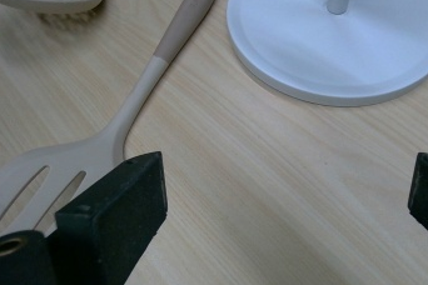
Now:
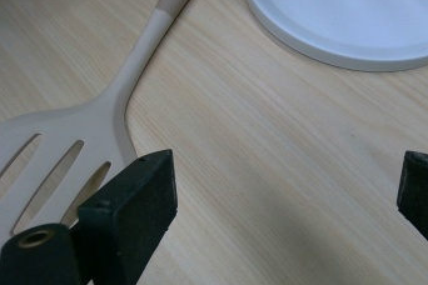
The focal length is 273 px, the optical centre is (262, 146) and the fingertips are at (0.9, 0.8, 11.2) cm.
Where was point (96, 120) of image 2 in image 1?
[98, 153]
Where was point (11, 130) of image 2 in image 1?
[22, 164]
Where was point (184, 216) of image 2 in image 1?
[174, 239]
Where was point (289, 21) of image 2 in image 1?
[269, 65]
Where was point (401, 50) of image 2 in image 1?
[366, 88]
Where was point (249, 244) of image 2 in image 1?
[233, 263]
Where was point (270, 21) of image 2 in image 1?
[253, 65]
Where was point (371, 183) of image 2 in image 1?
[343, 205]
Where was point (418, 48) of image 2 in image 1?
[381, 85]
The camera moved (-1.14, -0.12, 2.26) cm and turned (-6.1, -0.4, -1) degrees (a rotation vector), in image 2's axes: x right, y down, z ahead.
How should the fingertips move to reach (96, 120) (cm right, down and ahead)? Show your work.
Same point in image 1: (98, 153)
Lens distortion: small
Corrected for the turn = (98, 153) rotated by (6.1, 0.4, 1) degrees = (100, 121)
Shift in x = 100 − 96 = 4 px, too small to triangulate
Depth ≈ 18.1 cm
Right of the camera = (x − centre x) × depth / focal length = (96 − 262) × 18.1 / 273 = -11.0 cm
Down from the camera = (y − centre y) × depth / focal length = (120 − 146) × 18.1 / 273 = -1.7 cm
Offset = (right, down, depth) − fingertips = (-11.0, -1.7, 18.1) − (0.9, 0.8, 11.2) = (-11.9, -2.5, 6.9) cm
Would closing now pinch that exact spot? no
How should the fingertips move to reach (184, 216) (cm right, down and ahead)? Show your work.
Same point in image 1: (174, 239)
Lens distortion: small
Corrected for the turn = (174, 239) rotated by (6.1, 0.4, 1) degrees = (177, 206)
Shift in y = 206 − 216 = -10 px
Pixels from centre = 206 − 146 = 60 px
Depth = (focal length × move down − pixels from centre × move ahead) / shift = (273 × (-0.12) − 60 × 2.26) / (-10) = (-32.76 − 135.6) / (-10) = -168.36 / (-10) = 16.8 cm
Right of the camera = (x − centre x) × depth / focal length = (184 − 262) × 16.8 / 273 = -4.8 cm
Down from the camera = (y − centre y) × depth / focal length = (216 − 146) × 16.8 / 273 = 4.3 cm
Offset = (right, down, depth) − fingertips = (-4.8, 4.3, 16.8) − (0.9, 0.8, 11.2) = (-5.7, 3.5, 5.6) cm
Would closing now pinch that exact spot? no
